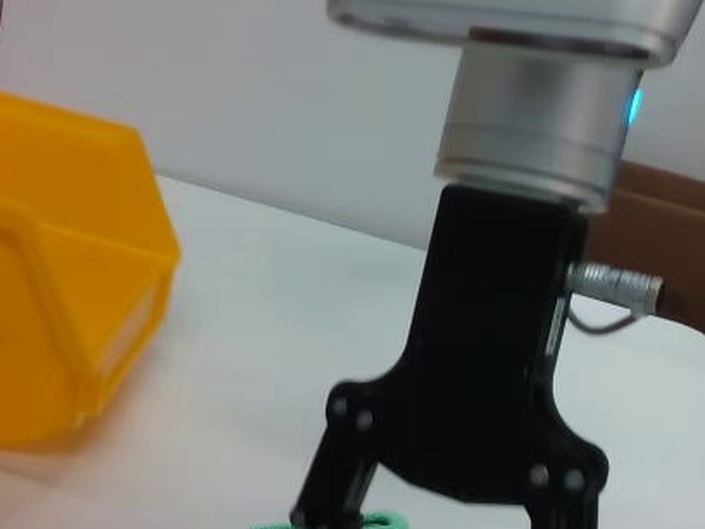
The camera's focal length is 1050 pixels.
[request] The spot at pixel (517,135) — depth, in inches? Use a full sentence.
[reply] In camera coordinates, the spot at pixel (517,135) has a depth of 11.4 inches.
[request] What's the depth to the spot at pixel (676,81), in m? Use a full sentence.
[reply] From the viewpoint of this photo, the spot at pixel (676,81) is 2.814 metres away.
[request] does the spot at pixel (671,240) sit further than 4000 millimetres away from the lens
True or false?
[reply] False.
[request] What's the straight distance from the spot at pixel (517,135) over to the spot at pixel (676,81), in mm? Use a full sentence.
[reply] In the real scene, the spot at pixel (517,135) and the spot at pixel (676,81) are separated by 2688 millimetres, point to point.
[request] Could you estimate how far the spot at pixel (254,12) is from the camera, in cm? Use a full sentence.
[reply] From the viewpoint of this photo, the spot at pixel (254,12) is 80.5 centimetres away.
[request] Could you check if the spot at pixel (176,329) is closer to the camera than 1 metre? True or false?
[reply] True.
